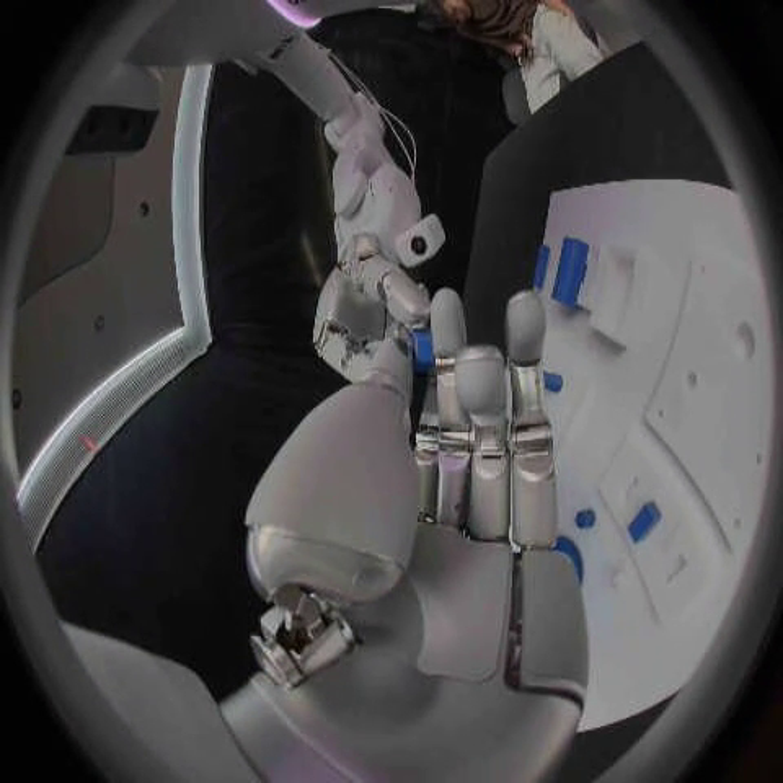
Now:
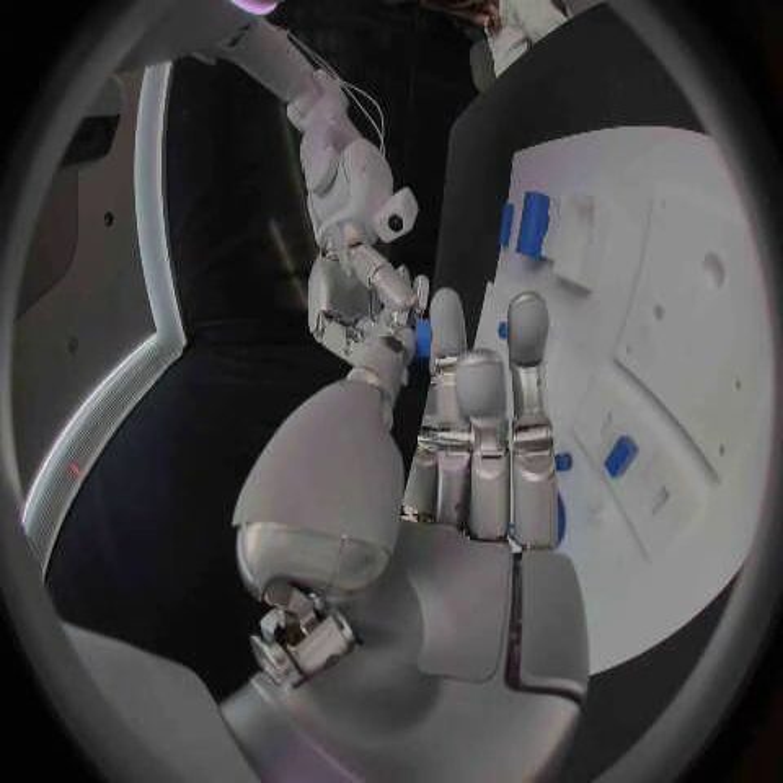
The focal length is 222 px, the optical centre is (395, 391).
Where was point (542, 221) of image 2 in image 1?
[579, 269]
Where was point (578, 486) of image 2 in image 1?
[599, 546]
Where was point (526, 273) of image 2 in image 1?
[560, 320]
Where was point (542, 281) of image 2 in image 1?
[575, 329]
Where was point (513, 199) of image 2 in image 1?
[548, 242]
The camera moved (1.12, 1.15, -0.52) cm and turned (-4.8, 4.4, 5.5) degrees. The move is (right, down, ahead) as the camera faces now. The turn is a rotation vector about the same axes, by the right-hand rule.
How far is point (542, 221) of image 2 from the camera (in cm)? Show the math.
Same point in image 1: (579, 269)
Lens distortion: too large to triangulate
Estimated depth ≈ 17.4 cm
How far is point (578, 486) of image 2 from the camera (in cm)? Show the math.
Same point in image 1: (599, 546)
Lens distortion: too large to triangulate
Estimated depth ≈ 15.7 cm
